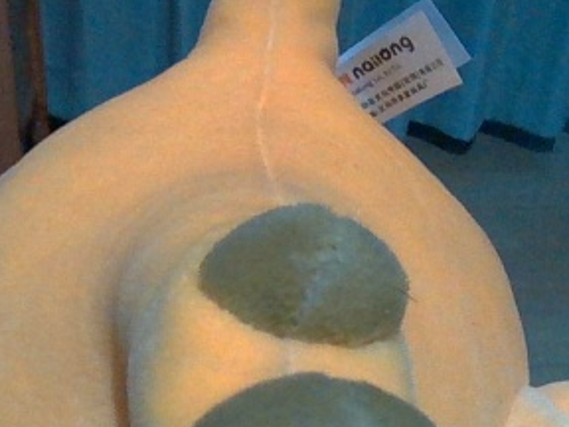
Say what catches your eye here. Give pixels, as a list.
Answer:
- orange-yellow plush toy [137, 366]

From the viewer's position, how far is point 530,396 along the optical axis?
150 millimetres

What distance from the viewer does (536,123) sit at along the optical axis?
1.443 meters

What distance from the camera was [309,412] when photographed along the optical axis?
6.4 centimetres

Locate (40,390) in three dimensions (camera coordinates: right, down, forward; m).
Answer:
(-0.038, 0.028, 0.119)

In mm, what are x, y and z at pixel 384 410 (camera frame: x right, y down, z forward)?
(8, 16, 64)

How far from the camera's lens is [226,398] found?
0.223 ft

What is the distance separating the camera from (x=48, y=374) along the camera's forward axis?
11.9 centimetres

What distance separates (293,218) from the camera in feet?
0.245

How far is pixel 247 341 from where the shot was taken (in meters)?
0.071

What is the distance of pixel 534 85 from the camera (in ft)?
4.711
